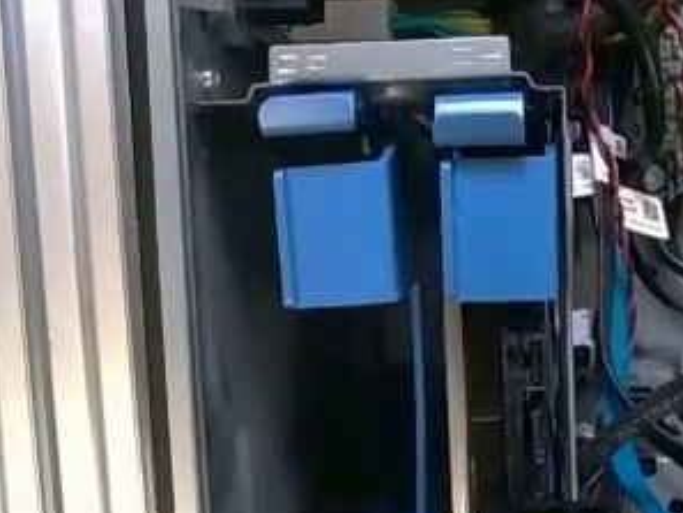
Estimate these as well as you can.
distance camera to point (166,233)	6.5 in
distance camera to point (56,304)	13.7 in
distance camera to point (474,343)	6.7 in
distance camera to point (355,185)	6.6 in
distance camera to point (608,387)	8.7 in
